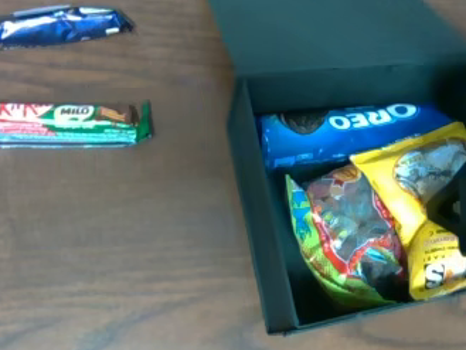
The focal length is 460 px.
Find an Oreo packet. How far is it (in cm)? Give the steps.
Pixel: (308, 136)
Opposite edges: (353, 108), (357, 152)
Span in the image = sqrt((357 - 353)^2 + (152 - 108)^2) = 44 px
Actual span ≈ 3.6 cm
Depth = focal length * actual span / span in the image = 460 * 3.6 / 44 = 37.6 cm
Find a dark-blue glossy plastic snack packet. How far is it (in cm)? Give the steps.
Pixel: (53, 24)
Opposite edges: (31, 9), (35, 45)
Span in the image = sqrt((35 - 31)^2 + (45 - 9)^2) = 36 px
Actual span ≈ 2.6 cm
Depth = focal length * actual span / span in the image = 460 * 2.6 / 36 = 33.2 cm
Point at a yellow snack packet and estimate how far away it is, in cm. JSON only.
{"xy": [408, 167], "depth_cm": 36.0}
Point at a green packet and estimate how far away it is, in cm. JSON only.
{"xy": [19, 125], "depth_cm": 33.1}
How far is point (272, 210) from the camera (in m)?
0.30
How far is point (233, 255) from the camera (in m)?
0.37
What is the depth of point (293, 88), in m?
0.35
